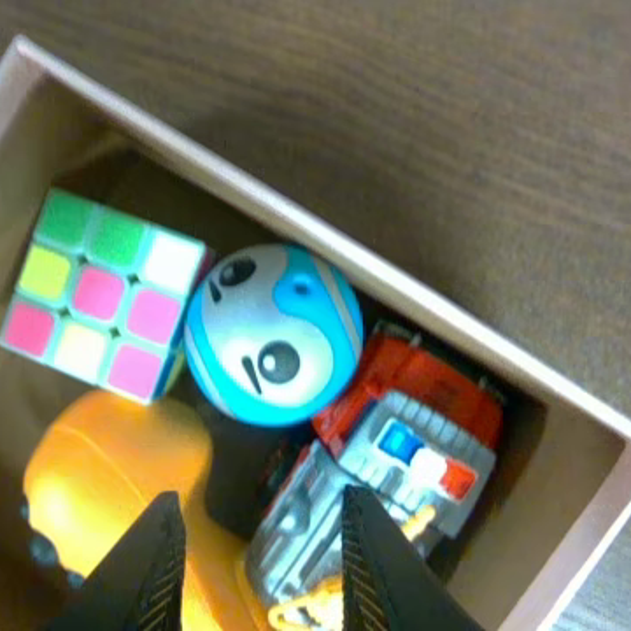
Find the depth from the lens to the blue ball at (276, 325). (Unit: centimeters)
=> About 18.1 centimeters.
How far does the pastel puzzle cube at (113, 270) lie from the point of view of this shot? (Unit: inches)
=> 7.5 inches from the camera.
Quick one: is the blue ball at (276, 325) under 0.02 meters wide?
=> no
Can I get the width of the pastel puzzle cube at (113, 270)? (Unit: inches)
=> Best guess: 2.3 inches.
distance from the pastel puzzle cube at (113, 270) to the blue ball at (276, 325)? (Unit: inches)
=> The distance is about 2.3 inches.
